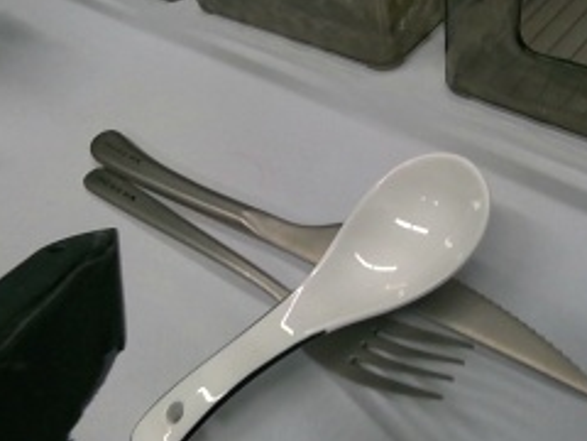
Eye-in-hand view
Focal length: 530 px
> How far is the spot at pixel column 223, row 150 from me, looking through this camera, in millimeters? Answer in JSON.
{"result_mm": 240}
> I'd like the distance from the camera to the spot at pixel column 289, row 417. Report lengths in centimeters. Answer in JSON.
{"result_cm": 15.8}
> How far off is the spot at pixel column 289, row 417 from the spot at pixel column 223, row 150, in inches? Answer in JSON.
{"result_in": 4.9}
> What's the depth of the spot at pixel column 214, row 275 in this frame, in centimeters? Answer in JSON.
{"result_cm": 19.8}
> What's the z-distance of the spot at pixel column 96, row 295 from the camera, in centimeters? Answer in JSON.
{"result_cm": 7.9}
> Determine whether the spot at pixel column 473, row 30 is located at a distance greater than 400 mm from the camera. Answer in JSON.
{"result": false}
